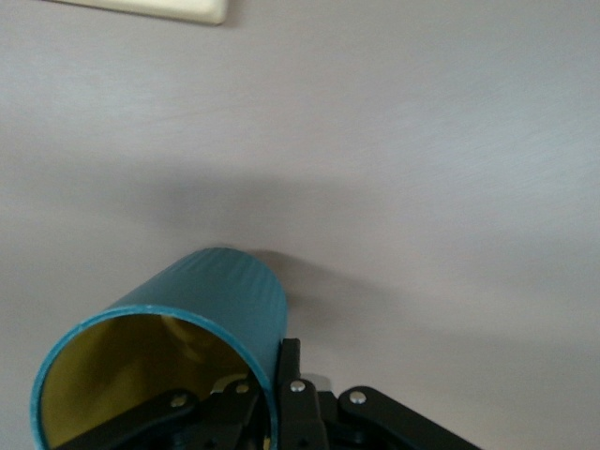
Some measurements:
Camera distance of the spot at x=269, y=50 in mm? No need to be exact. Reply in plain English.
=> Roughly 200 mm from the viewpoint.
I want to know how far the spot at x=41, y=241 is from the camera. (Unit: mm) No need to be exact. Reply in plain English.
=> That's 233 mm.
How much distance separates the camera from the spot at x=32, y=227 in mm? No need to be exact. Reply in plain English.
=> Approximately 231 mm.
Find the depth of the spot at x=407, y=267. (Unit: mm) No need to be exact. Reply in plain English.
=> Looks like 210 mm.
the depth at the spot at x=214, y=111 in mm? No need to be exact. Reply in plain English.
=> Approximately 209 mm.
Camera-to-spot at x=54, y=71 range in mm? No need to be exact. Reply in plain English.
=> I'd say 213 mm.
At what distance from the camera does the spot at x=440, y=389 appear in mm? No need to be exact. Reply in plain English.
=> The camera is 218 mm from the spot at x=440, y=389.
